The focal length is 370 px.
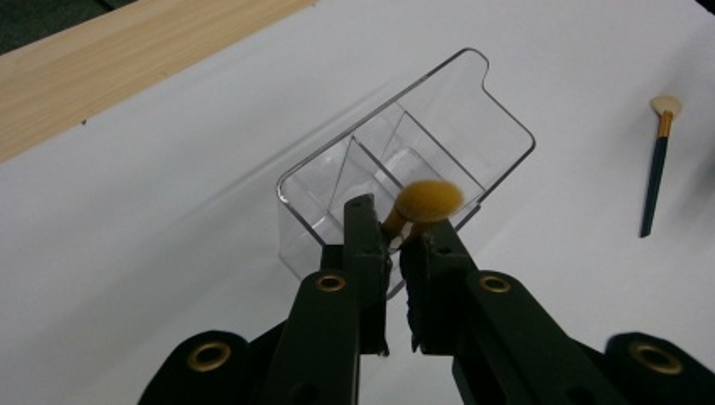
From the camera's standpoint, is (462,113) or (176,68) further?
(176,68)

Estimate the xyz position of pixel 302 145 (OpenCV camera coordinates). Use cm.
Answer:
(-3.8, -4.0, 26.1)

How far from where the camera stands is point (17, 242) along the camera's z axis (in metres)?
0.204

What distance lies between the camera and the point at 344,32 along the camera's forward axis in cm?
30.9

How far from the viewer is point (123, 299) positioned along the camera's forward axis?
0.203 metres

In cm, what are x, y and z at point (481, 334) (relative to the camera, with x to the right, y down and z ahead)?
(2.2, 2.4, 6.5)

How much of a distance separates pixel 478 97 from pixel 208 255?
0.595 ft

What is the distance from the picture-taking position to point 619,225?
0.289m

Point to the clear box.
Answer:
[473, 127]

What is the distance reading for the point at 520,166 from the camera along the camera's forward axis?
0.291 metres

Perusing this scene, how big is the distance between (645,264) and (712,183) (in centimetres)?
12.5

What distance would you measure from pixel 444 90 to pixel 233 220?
14.9 centimetres

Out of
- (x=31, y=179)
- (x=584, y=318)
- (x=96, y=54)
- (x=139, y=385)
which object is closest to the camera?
(x=139, y=385)

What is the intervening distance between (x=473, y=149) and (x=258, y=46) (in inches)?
7.33

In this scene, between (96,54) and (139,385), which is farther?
(96,54)

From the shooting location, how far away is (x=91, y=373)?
0.616 feet

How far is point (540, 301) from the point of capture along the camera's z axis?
9.90 inches

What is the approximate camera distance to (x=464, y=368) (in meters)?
0.072
